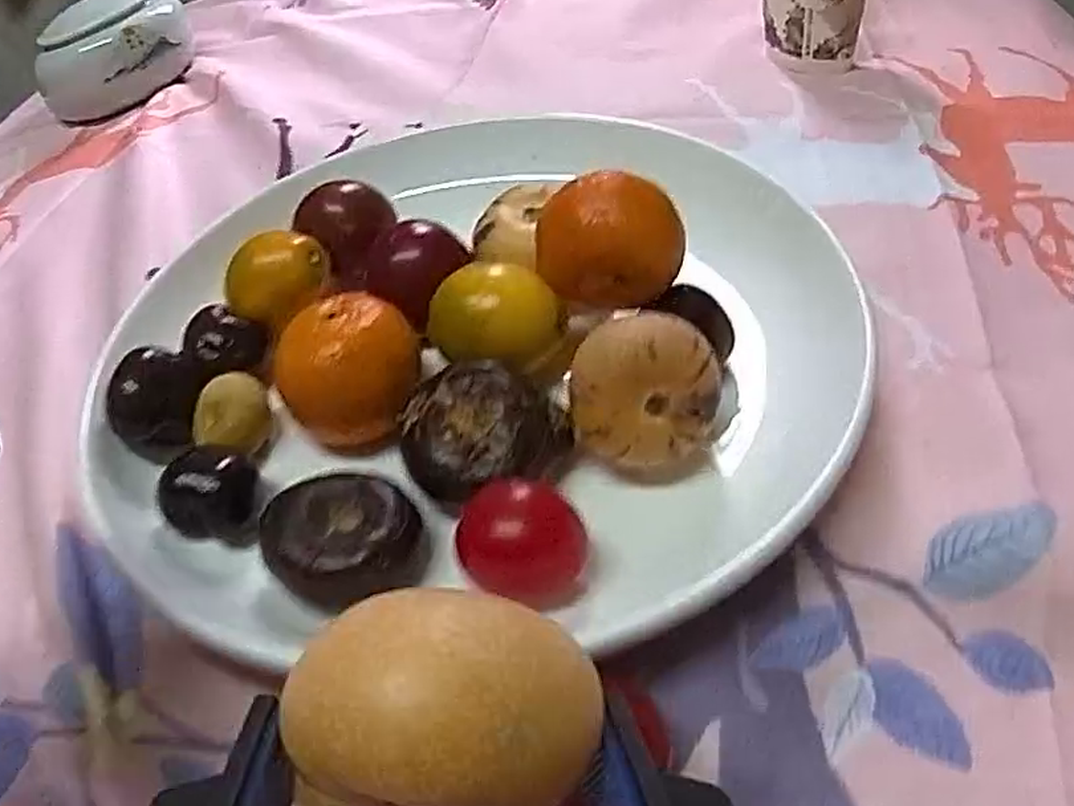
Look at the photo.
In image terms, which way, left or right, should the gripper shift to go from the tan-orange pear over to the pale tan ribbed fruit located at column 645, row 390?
right
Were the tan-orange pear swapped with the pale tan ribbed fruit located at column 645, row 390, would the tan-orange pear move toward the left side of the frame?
no
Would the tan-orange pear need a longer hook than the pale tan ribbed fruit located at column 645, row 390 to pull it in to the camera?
no
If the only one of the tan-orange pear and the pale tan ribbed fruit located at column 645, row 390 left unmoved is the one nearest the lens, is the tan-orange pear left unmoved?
yes
